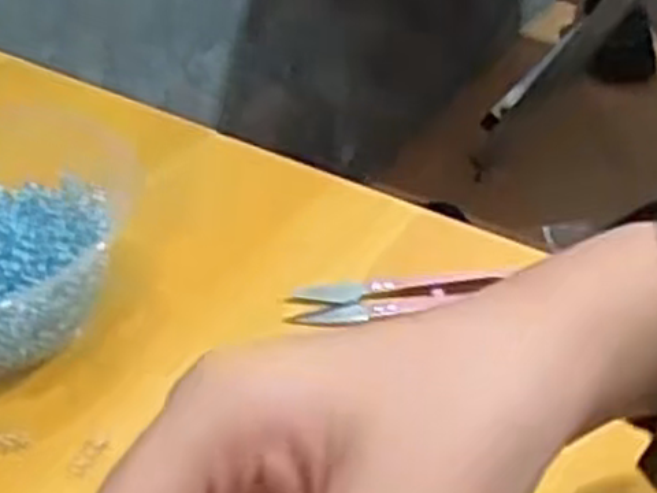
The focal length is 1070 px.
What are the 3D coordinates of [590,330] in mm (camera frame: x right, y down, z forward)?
(57, 18, 235)

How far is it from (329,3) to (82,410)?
0.906 meters

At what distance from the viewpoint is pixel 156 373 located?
41.8 cm

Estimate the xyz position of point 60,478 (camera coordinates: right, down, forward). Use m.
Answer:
(-0.097, 0.083, 0.396)

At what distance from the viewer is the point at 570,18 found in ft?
5.220

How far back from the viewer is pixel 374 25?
1322 millimetres

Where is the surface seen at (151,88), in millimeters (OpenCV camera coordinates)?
(-164, -147, 987)

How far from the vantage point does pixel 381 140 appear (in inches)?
50.21

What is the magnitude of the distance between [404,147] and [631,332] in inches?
41.53

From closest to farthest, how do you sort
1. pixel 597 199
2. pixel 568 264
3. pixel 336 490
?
1. pixel 336 490
2. pixel 568 264
3. pixel 597 199

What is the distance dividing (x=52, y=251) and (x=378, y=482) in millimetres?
265

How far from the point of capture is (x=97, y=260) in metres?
0.432

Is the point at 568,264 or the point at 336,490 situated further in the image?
the point at 568,264

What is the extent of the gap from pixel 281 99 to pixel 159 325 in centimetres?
76.0

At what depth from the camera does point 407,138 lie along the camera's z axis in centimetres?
128.3

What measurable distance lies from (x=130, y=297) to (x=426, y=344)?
0.774 ft

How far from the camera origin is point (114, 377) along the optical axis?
0.416 metres

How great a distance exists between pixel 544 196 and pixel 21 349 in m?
1.004

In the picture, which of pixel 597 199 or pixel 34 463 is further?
pixel 597 199

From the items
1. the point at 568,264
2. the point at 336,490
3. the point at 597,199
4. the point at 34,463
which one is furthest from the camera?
the point at 597,199

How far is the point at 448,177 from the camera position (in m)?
1.316

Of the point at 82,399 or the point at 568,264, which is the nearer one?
the point at 568,264

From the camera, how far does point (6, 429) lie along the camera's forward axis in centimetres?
41.1
